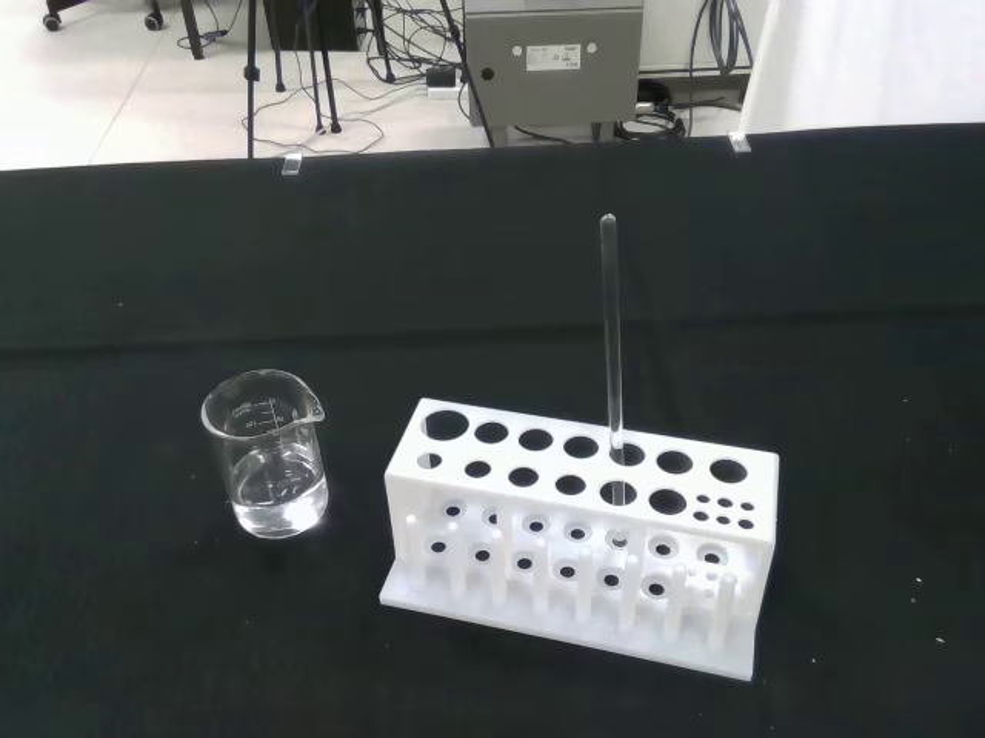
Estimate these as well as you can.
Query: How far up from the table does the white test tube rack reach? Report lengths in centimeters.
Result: 8.9
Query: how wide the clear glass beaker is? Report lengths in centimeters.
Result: 6.1
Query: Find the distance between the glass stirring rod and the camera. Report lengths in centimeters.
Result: 47.5
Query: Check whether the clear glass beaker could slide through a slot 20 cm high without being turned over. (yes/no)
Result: Yes.
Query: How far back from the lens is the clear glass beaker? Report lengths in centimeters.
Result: 64.8
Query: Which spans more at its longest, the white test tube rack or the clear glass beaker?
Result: white test tube rack
